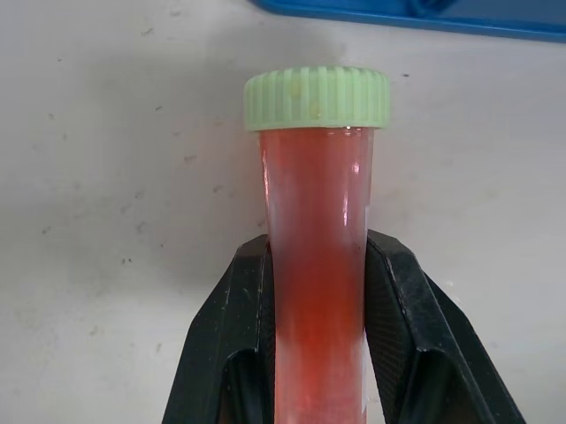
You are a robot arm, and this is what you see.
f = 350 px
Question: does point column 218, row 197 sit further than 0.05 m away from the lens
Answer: yep

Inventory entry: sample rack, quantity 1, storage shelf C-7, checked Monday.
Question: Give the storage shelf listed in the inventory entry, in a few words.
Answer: Shelf C-7

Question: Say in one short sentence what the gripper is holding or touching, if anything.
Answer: The gripper is holding a red tube with a light green cap.

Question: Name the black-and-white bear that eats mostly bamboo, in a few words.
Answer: Giant panda

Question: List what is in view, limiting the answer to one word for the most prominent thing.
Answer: Tube

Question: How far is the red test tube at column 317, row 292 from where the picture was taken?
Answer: 0.081 m

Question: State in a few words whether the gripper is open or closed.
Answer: Closed on an object

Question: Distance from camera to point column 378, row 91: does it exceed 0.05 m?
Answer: yep

